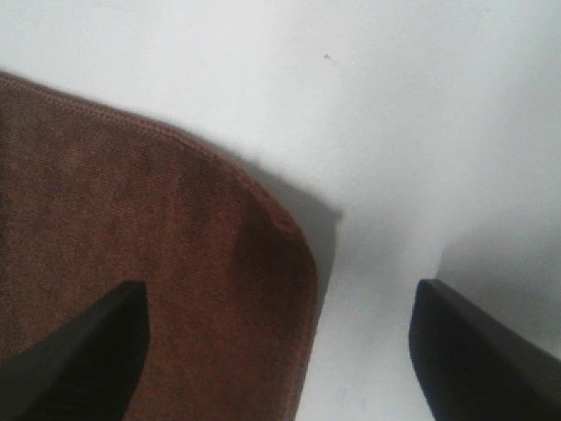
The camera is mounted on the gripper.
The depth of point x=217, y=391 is 0.15 m.
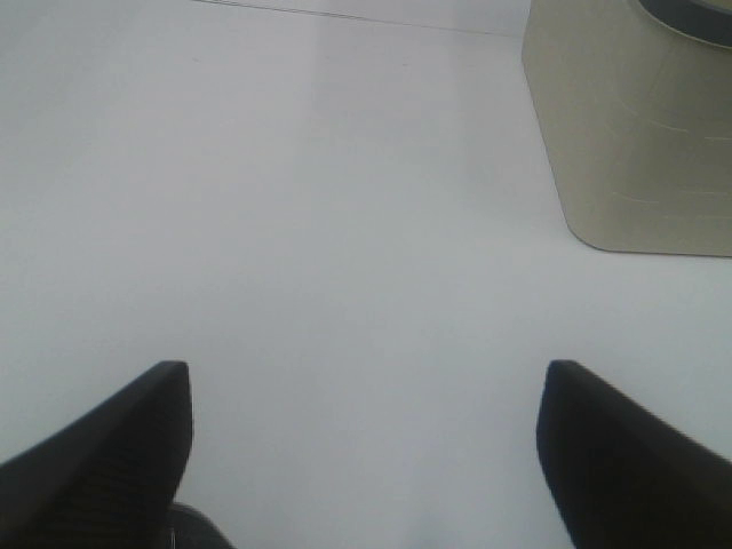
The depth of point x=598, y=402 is 0.10 m.
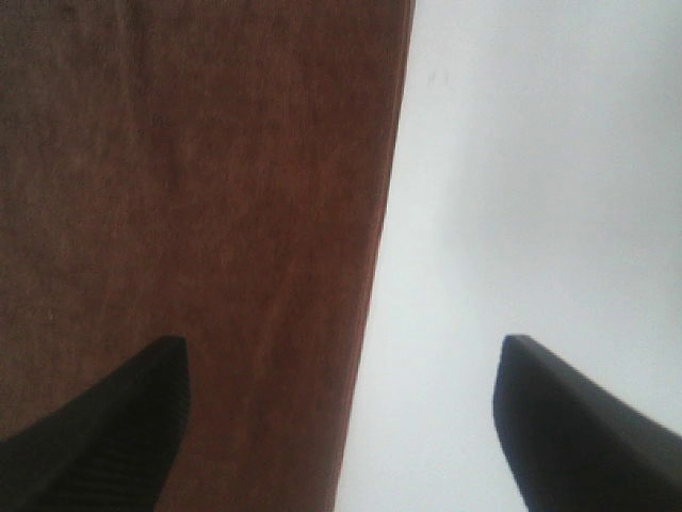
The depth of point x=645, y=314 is 0.23 m.
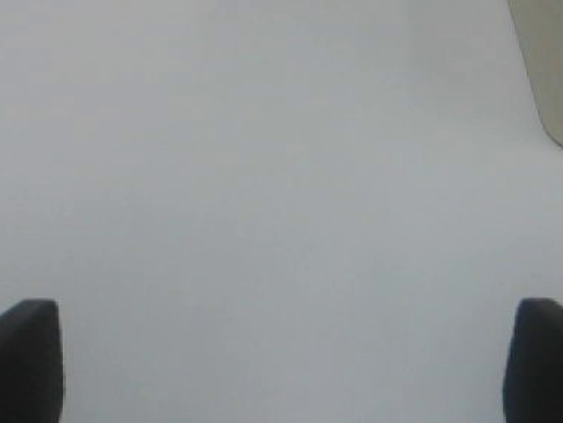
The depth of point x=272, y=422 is 0.36 m.
